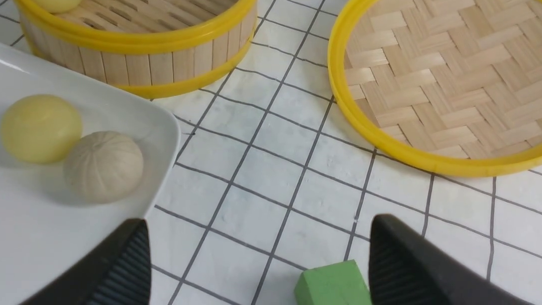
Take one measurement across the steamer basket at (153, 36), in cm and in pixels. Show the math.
Real size ≈ 20.0 cm
Opposite edges: (20, 20), (255, 20)
Apparent size = 255 - 20 = 235 px
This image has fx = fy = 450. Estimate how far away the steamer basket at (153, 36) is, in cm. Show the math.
Depth = focal length · real size / apparent size = 450 · 20.0 / 235 = 38.3 cm
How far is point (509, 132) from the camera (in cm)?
36.8
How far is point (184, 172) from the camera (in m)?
0.35
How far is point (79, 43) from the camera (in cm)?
35.6
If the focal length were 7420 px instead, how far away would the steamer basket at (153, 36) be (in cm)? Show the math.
Depth = focal length · real size / apparent size = 7420 · 20.0 / 235 = 631.5 cm
